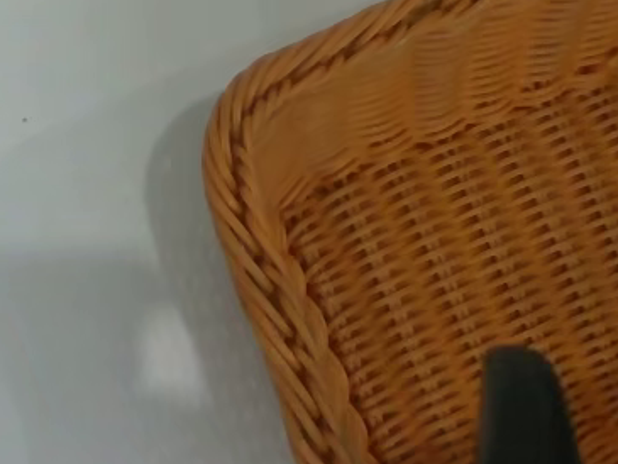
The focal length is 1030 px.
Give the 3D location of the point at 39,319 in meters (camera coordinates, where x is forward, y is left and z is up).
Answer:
(0.365, 0.093, -0.030)

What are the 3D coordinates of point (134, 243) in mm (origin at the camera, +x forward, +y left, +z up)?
(375, 62, -4)

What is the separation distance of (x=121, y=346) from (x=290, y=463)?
0.244ft

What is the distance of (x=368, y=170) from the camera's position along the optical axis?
38.5 centimetres

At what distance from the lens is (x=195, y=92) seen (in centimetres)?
38.6

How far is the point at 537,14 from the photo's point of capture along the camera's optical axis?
0.356 meters

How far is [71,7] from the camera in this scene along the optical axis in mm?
378

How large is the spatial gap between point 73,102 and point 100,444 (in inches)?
4.76

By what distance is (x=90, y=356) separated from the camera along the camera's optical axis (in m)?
0.367

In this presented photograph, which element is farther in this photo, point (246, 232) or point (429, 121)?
point (429, 121)

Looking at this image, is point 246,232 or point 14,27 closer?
point 246,232

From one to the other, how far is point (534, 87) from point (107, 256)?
0.573 feet

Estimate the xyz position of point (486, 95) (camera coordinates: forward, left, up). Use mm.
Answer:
(387, -67, 52)

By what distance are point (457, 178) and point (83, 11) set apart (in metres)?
0.152

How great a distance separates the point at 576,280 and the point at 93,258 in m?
0.182

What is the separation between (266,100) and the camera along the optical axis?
300 millimetres

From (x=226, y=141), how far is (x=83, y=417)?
126 mm

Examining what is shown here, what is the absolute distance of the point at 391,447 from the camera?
373 millimetres

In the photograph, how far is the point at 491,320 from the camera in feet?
1.276

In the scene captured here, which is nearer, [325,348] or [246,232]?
[246,232]

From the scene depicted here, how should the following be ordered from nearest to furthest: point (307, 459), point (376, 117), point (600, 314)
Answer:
point (307, 459) → point (376, 117) → point (600, 314)

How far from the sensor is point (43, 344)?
14.33 inches

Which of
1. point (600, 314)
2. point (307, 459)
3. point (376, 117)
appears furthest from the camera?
point (600, 314)
